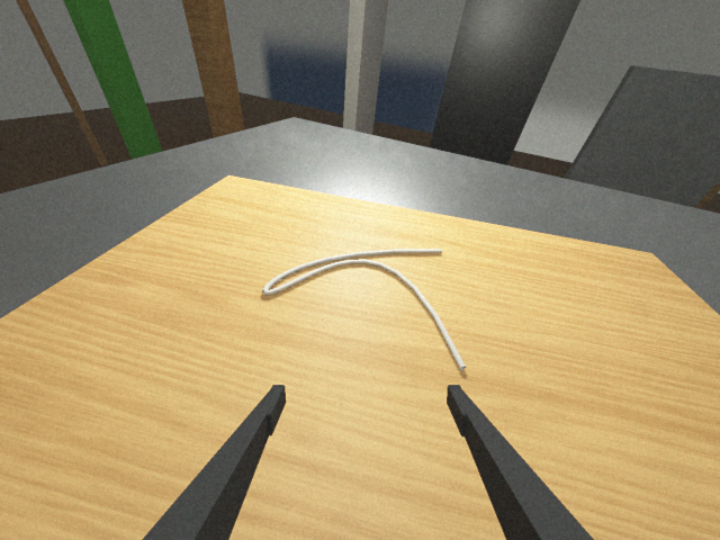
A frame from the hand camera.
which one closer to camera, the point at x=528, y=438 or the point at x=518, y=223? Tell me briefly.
The point at x=528, y=438 is the nearer one.
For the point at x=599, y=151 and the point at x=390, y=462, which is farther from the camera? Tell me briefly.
Looks like the point at x=599, y=151.
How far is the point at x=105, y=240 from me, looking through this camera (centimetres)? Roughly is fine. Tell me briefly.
It's 31 centimeters away.
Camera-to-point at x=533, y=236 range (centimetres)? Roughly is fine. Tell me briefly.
The camera is 41 centimeters from the point at x=533, y=236.
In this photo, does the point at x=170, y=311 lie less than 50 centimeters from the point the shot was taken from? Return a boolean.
True
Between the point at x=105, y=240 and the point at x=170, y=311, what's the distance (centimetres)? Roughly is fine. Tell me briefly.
Looks like 15 centimeters.
